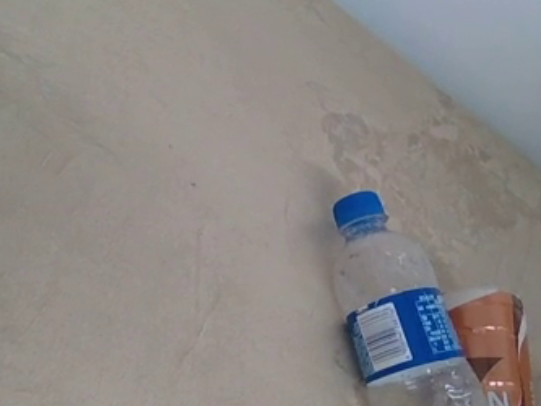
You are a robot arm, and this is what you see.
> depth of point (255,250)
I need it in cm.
Around 37.0 cm
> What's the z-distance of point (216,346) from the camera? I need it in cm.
Around 32.1 cm
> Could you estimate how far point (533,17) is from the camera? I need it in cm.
Around 59.0 cm
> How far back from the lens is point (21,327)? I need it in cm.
Around 25.5 cm
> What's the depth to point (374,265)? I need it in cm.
Around 37.9 cm
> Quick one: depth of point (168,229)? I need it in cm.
Around 33.3 cm
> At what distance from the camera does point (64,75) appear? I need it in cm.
Around 33.1 cm
